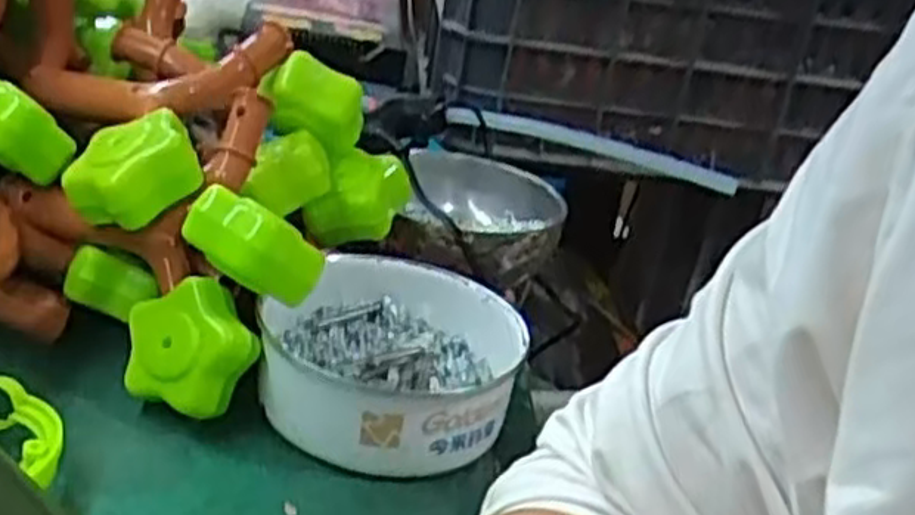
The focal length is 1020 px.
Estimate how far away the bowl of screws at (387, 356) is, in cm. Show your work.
Opposite edges: (261, 347), (530, 347)
Real size ≈ 14.7 cm
Apparent size = 530 - 261 = 269 px
Depth = focal length × real size / apparent size = 1020 × 14.7 / 269 = 55.7 cm
